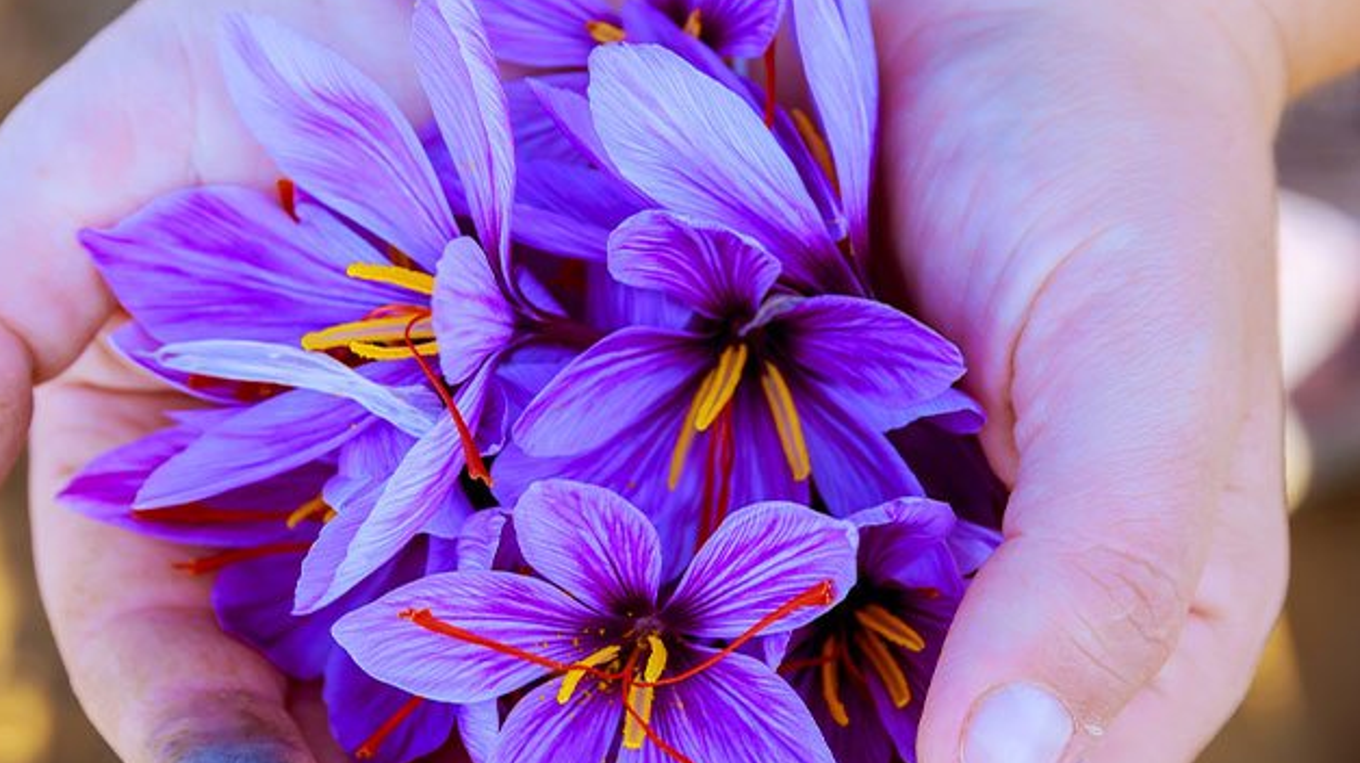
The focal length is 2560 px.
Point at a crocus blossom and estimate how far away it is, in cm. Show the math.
Location: (625, 686)
Opposite edges: (348, 616), (825, 746)
Apparent size = √((825 - 348)² + (746 - 616)²) = 494 px
Physical size ≈ 5.7 cm
Depth = focal length × physical size / apparent size = 2560 × 5.7 / 494 = 29.5 cm
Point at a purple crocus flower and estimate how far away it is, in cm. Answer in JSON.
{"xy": [406, 259], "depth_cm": 32.8}
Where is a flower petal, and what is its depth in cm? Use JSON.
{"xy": [838, 81], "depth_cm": 31.3}
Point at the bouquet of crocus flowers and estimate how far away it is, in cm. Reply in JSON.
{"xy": [569, 389], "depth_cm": 29.7}
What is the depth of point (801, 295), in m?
0.312
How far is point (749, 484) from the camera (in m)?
0.313
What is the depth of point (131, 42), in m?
0.346
